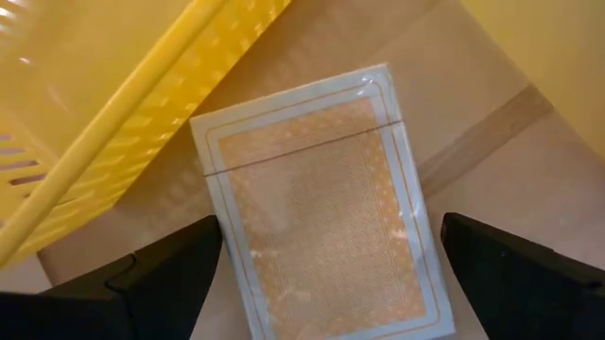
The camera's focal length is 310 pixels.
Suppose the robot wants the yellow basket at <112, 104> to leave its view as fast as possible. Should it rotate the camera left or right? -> right
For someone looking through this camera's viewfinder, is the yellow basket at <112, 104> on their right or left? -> left
